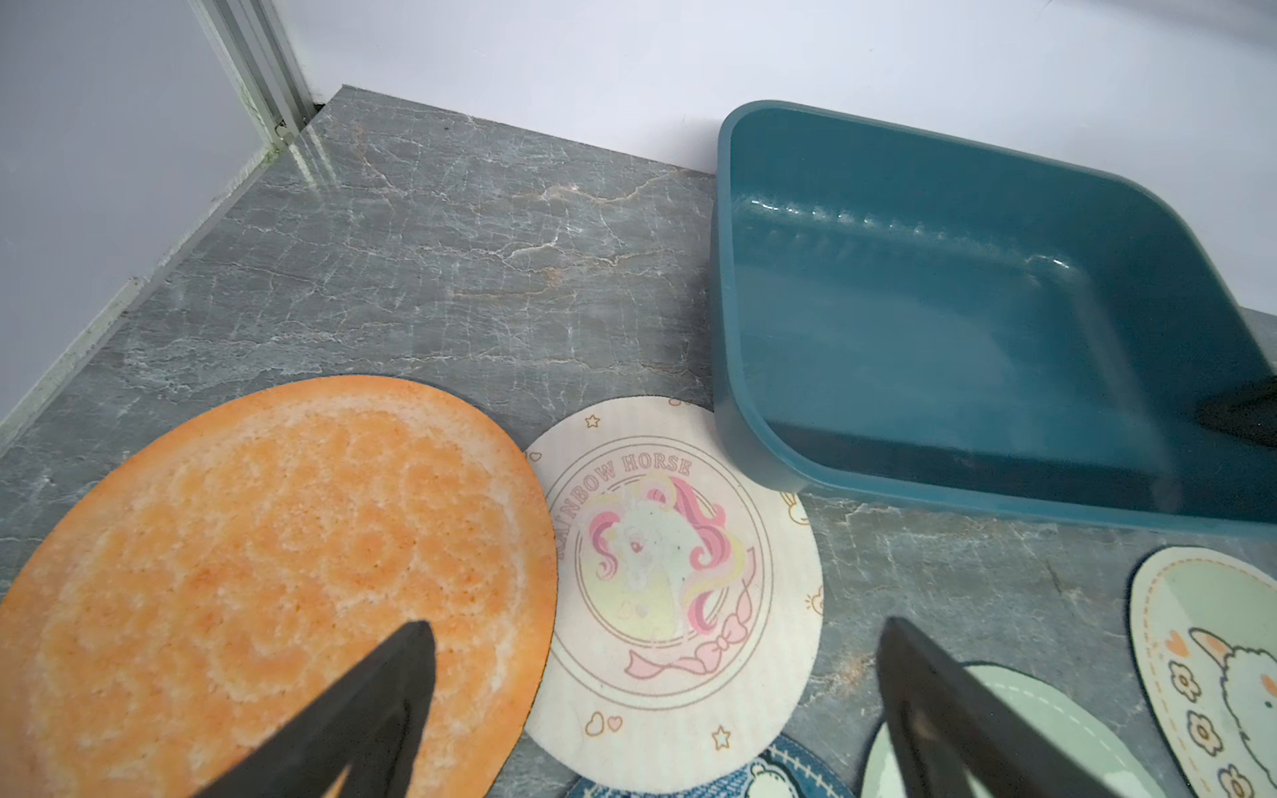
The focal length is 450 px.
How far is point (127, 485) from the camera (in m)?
0.208
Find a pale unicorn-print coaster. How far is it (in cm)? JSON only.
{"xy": [662, 572], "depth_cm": 23.1}
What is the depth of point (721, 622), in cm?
22.3
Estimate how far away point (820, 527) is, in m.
0.258
